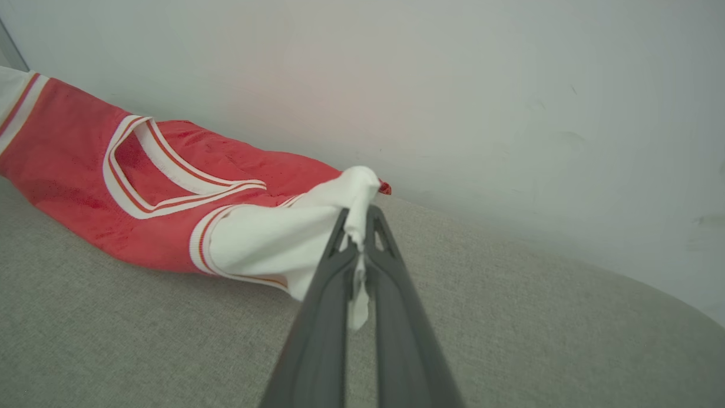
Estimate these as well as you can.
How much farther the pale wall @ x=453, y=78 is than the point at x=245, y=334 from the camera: 16.9cm.
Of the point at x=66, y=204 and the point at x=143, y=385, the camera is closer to the point at x=143, y=385.
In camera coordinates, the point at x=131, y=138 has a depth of 27.9cm.
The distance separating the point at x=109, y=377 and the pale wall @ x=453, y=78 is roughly 41.7cm.
